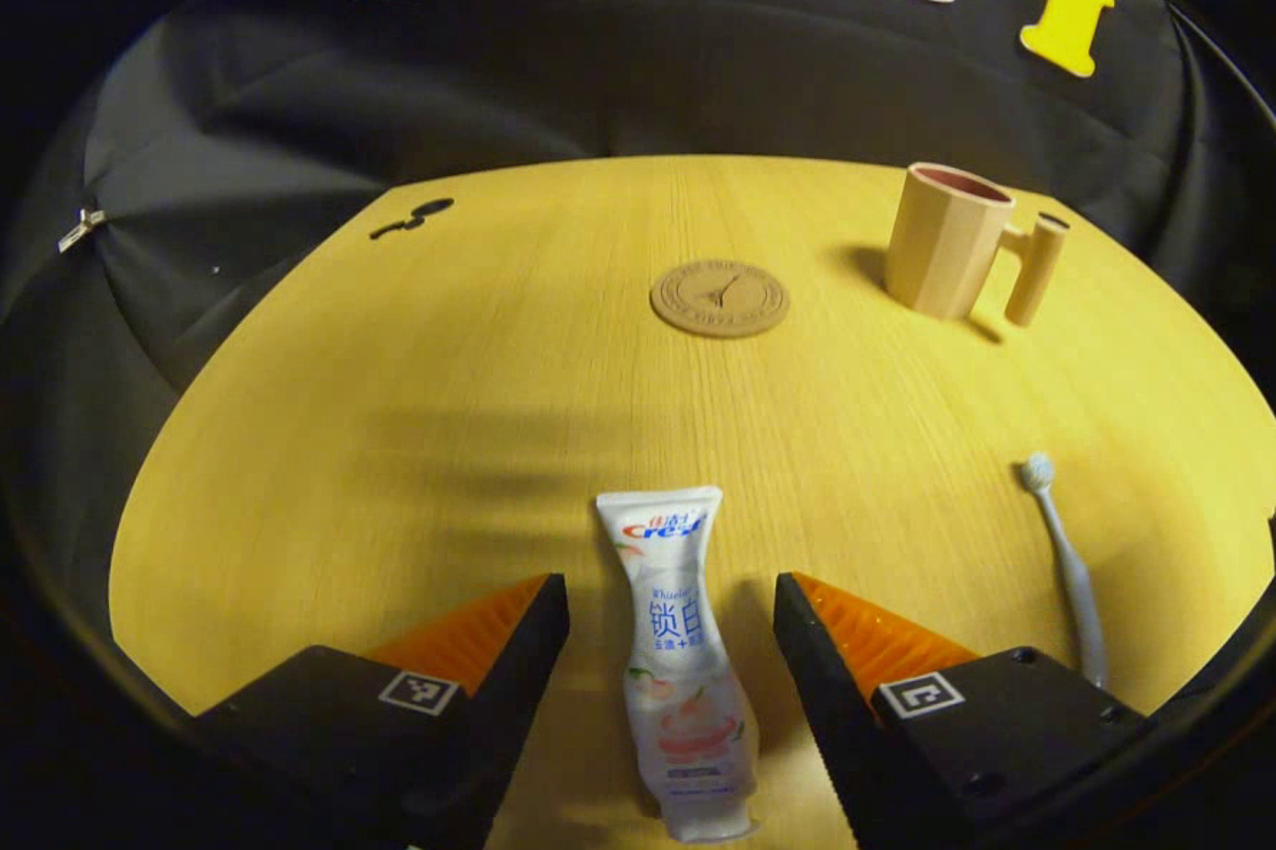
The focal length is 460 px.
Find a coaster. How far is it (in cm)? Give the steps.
Position in the image: (720, 298)
Edges: (650, 298), (789, 298)
Size in pixels = 789 - 650 = 139 px
Actual size ≈ 9.4 cm
Distance from the camera = focal length · actual size / size in pixels = 460 · 9.4 / 139 = 31.1 cm
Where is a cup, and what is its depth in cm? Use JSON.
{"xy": [951, 242], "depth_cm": 23.8}
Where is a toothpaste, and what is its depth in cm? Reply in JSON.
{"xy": [680, 664], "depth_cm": 11.5}
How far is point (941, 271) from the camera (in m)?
0.256
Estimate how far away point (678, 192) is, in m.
0.456
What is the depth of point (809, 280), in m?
0.322
